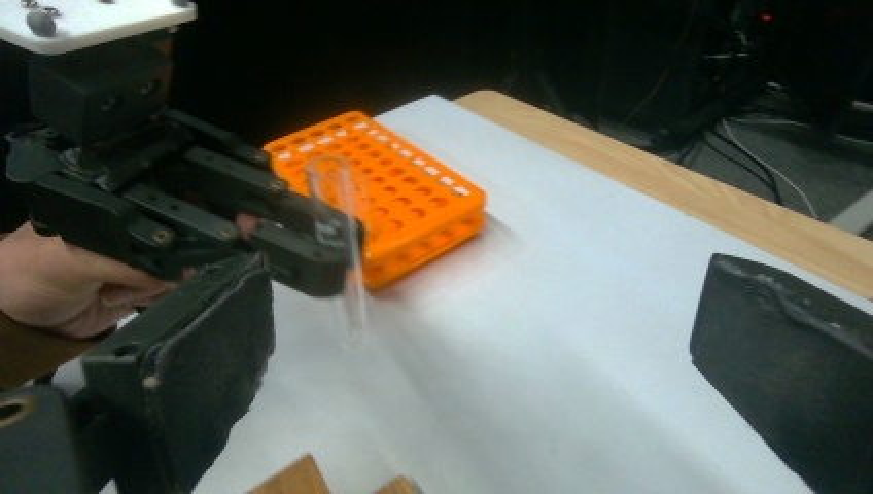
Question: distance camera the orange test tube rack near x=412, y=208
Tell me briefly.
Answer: Its depth is about 37 centimetres.

